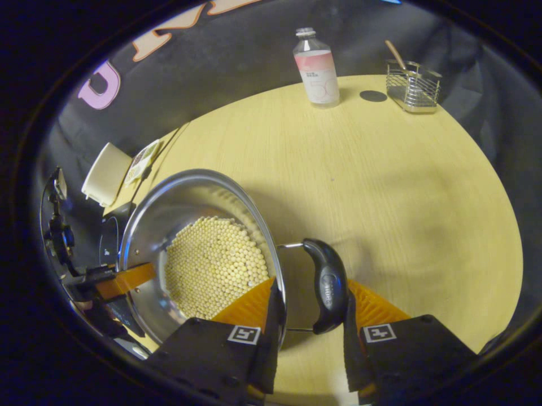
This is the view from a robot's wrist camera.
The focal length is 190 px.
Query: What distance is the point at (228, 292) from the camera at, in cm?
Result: 19.6 cm
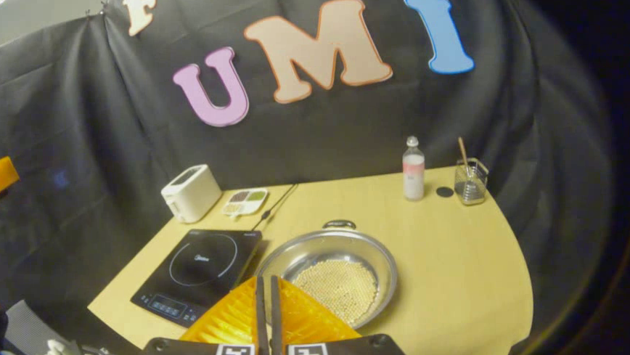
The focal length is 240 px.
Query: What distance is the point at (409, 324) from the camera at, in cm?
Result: 30.7 cm
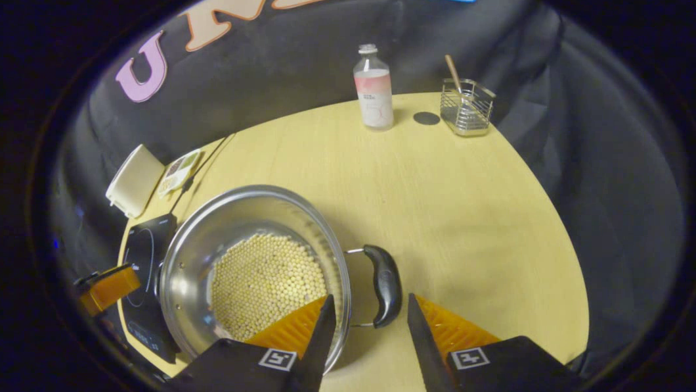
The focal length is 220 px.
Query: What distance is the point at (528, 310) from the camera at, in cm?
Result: 14.3 cm
